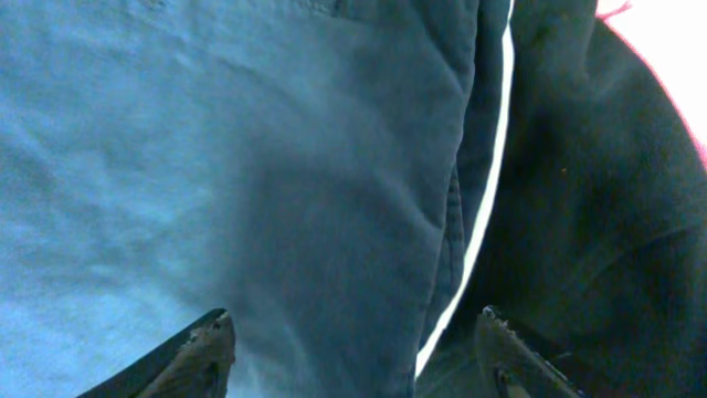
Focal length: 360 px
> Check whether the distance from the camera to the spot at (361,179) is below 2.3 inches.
No.
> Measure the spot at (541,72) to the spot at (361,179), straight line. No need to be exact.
3 inches.
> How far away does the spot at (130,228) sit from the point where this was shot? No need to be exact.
5 inches.
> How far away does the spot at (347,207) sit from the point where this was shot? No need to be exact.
5 inches.
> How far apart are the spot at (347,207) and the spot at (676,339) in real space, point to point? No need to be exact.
5 inches.
